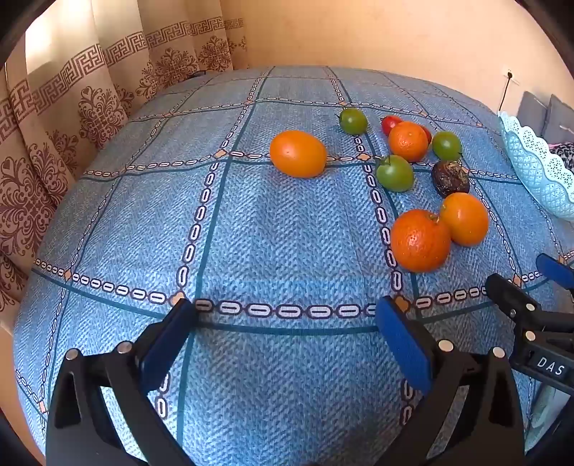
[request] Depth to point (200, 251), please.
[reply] 0.130 metres
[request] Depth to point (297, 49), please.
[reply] 0.761 metres
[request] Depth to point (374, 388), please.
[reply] 0.084 metres
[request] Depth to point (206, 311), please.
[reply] 0.110 metres
